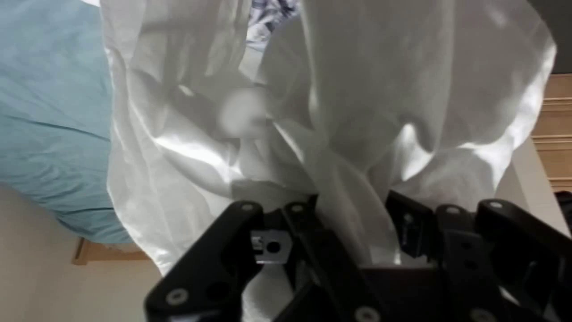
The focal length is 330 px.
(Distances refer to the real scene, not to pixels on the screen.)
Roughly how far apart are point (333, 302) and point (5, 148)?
1.456 metres

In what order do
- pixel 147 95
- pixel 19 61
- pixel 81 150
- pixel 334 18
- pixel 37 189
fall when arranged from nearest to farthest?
pixel 334 18
pixel 147 95
pixel 19 61
pixel 81 150
pixel 37 189

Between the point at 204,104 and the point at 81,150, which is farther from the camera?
the point at 81,150

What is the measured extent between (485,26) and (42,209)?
2.068 m

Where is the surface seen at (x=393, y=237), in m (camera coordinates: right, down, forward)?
(0.041, 0.029, 0.126)

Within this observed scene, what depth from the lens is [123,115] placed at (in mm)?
170

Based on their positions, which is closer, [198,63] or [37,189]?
[198,63]

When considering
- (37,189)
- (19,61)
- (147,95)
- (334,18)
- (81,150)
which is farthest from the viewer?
(37,189)

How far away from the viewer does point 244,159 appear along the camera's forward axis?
15.2cm

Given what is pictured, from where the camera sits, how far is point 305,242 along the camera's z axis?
3.83 inches

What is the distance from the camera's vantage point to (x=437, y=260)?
96 mm

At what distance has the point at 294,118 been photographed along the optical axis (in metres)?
0.151

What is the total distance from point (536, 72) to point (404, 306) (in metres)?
0.134

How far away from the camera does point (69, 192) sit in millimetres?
1492

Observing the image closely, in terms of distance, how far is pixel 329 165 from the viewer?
131 mm

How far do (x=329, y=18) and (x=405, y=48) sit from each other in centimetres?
3.5

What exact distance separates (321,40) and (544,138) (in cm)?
205.2

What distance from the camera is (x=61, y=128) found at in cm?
103.1

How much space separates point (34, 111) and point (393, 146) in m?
1.135

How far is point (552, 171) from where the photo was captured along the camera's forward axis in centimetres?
162.6

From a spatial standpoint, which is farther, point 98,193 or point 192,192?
point 98,193

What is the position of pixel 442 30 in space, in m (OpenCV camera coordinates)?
(0.066, -0.056, 0.140)

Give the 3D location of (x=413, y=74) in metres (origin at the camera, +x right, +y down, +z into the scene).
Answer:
(0.054, -0.037, 0.140)
